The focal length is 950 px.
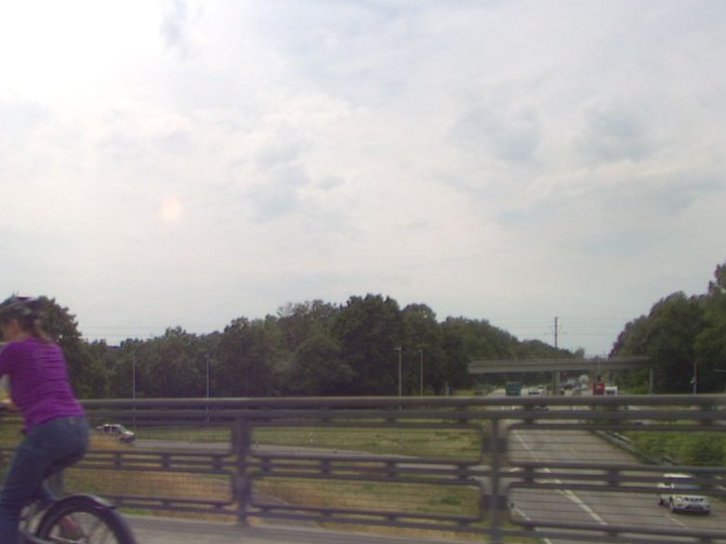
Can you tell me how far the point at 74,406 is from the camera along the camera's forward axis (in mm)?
4730

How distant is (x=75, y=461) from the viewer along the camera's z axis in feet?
15.1

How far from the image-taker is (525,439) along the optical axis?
6951 millimetres

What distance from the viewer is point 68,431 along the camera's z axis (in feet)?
15.3

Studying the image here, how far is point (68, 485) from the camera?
469 cm
